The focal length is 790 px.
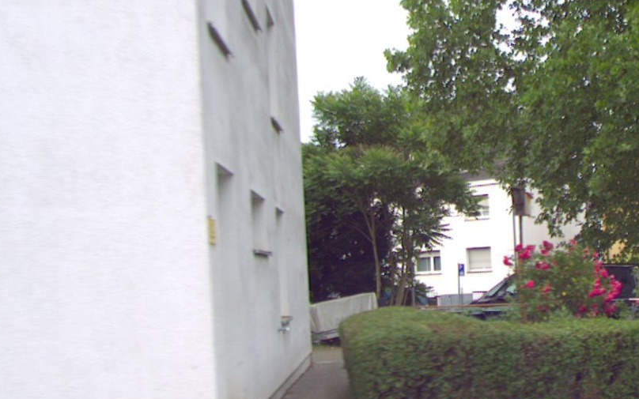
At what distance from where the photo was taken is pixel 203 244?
653 centimetres

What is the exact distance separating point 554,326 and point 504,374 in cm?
80

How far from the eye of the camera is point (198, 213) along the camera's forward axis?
6.57 metres

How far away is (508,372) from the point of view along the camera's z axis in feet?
23.9

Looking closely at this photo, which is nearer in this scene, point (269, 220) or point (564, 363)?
point (564, 363)

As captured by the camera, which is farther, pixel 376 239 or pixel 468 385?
pixel 376 239

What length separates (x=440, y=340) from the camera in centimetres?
707

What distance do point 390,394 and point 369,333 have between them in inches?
23.0

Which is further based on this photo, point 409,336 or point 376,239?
point 376,239

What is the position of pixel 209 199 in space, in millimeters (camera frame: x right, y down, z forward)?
(-883, 7, 6599)

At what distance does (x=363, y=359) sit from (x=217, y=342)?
1.48m

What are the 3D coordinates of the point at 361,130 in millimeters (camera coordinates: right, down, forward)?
(1614, -2433, 29559)

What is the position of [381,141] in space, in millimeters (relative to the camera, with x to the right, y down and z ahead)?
(2293, -2044, 29135)

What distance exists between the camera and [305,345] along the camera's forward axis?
45.0 feet

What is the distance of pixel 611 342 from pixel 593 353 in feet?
0.72

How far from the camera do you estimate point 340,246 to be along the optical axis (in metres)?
29.8

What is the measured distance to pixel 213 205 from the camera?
7896 mm

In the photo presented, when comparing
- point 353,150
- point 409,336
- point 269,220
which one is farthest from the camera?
point 353,150

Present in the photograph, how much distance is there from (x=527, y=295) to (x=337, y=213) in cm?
1970

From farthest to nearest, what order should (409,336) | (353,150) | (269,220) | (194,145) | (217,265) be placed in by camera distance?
(353,150) > (269,220) > (217,265) > (409,336) > (194,145)

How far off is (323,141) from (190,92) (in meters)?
22.4

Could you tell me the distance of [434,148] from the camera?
74.0 ft

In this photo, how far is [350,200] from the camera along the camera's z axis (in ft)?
100
